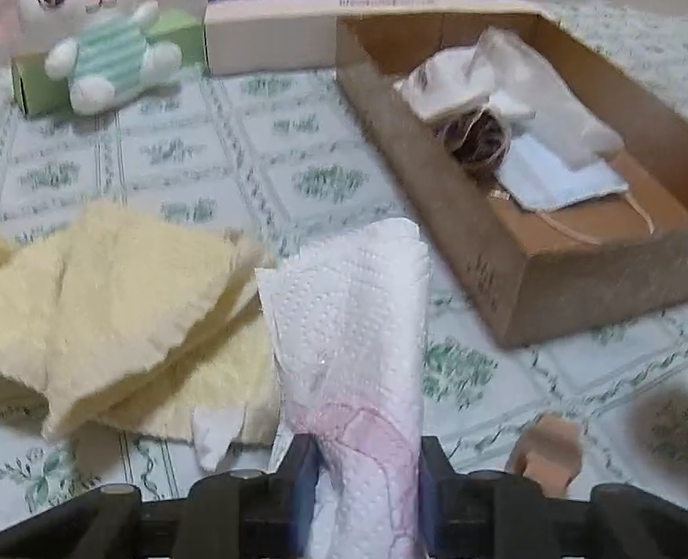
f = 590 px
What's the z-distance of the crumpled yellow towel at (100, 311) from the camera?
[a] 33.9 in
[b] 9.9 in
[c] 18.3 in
[b]
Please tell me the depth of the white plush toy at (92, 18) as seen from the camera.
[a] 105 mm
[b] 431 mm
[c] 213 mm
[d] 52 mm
[b]
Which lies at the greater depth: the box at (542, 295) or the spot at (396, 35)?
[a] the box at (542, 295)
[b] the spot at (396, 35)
[b]
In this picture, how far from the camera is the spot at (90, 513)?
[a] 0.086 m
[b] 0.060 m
[a]
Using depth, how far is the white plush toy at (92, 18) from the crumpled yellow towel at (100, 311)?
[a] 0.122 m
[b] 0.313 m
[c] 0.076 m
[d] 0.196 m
[b]
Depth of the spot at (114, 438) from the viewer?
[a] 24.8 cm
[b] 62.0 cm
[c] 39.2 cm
[a]
